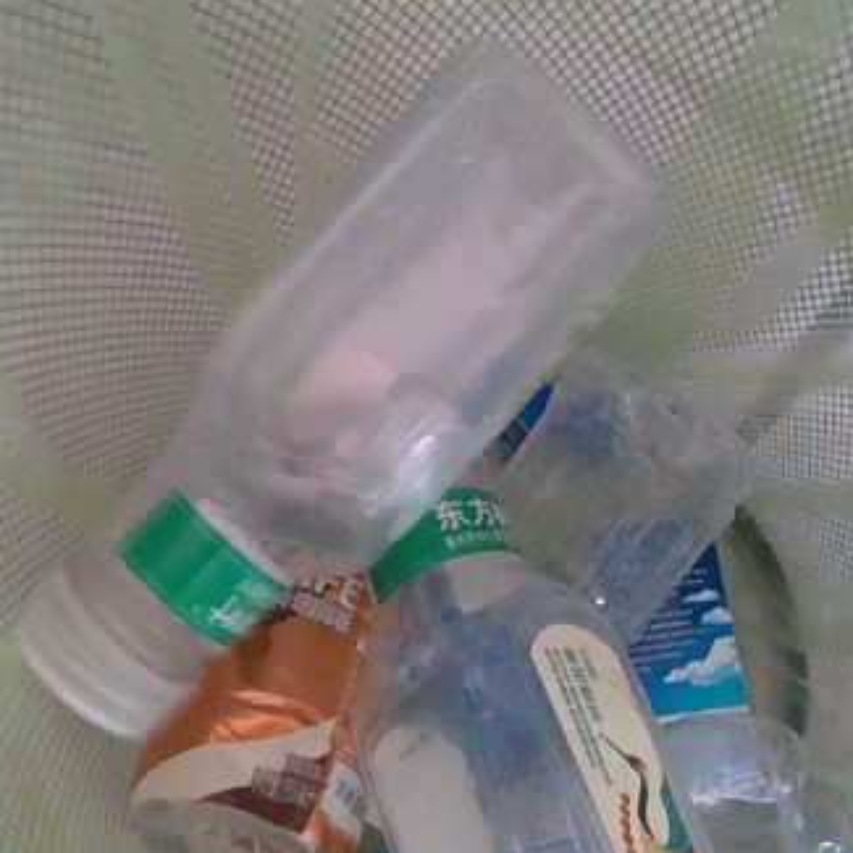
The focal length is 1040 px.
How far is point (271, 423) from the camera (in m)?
0.211
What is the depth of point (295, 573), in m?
0.226
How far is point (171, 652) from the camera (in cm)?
22.3
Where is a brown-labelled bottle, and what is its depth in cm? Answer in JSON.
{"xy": [248, 757], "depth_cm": 22.2}
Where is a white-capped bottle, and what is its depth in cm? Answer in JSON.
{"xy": [374, 332], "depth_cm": 20.7}
